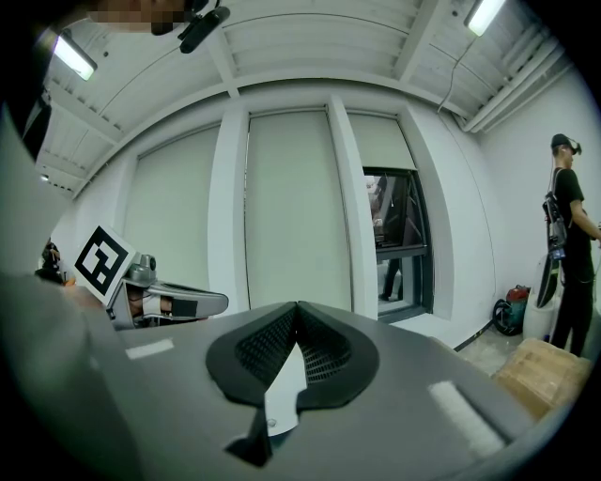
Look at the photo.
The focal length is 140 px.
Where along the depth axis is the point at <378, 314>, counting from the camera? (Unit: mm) Approx. 1169 millimetres
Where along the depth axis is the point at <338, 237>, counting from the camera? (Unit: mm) Approx. 1028 millimetres
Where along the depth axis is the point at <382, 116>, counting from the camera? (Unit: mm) Approx. 1181 millimetres
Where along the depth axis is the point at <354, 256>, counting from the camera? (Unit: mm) Approx. 945 millimetres
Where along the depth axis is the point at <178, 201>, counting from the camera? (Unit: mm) Approx. 1110 millimetres
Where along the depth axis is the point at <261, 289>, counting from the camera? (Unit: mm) Approx. 1008 millimetres
